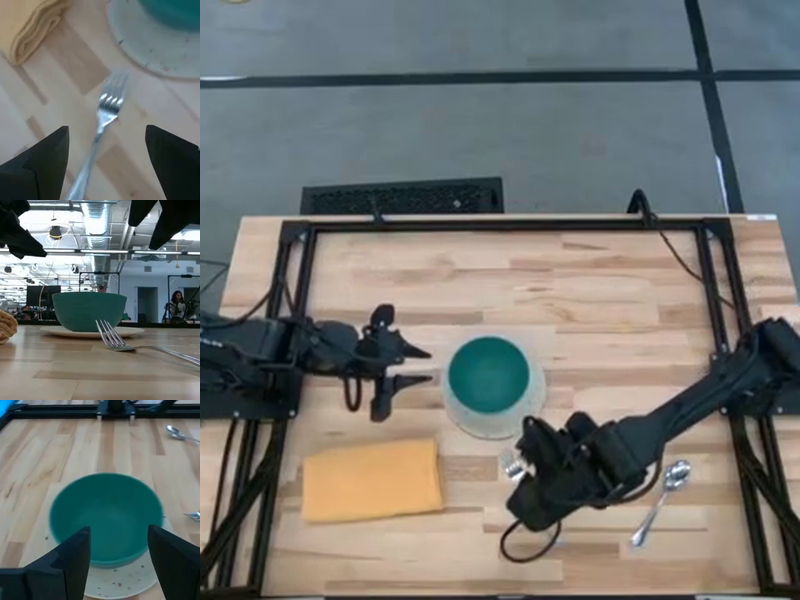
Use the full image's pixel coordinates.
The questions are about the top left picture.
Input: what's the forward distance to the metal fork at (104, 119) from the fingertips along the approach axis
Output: 11.6 centimeters
